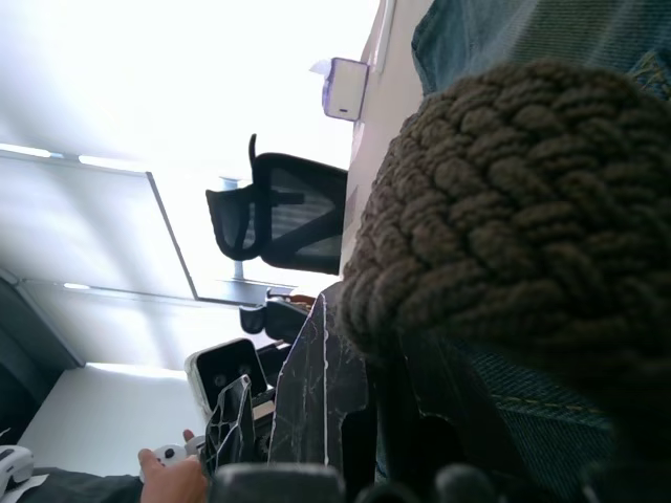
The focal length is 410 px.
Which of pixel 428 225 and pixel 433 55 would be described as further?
pixel 433 55

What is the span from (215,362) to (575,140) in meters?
0.245

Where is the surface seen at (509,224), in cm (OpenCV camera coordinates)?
(2.6, -0.4, 6.1)

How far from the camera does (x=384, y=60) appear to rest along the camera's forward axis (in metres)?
0.548

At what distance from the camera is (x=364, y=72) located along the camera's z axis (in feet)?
2.255

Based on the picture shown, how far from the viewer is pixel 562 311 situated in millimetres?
56

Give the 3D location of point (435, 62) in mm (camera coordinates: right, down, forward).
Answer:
(72, -138, 299)

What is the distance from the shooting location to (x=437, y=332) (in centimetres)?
6.3

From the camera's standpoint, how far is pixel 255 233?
122.2 centimetres

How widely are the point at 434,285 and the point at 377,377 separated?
0.80 inches

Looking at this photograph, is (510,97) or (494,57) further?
(494,57)

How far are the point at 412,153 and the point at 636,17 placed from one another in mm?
95

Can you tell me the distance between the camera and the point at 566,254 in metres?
0.057

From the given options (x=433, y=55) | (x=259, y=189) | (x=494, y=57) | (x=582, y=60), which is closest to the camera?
(x=582, y=60)

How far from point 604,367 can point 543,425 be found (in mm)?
71

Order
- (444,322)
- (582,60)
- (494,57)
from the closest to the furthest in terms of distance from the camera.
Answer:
(444,322) < (582,60) < (494,57)

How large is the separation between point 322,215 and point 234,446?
1.013 m

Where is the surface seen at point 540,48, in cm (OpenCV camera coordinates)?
(7.7, -7.7, 15.4)

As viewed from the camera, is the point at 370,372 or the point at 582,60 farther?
the point at 582,60

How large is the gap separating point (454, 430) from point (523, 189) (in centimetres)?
3.8

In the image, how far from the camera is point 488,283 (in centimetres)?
6.0

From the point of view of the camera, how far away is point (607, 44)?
4.76 inches

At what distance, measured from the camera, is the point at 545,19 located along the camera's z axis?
0.154 m
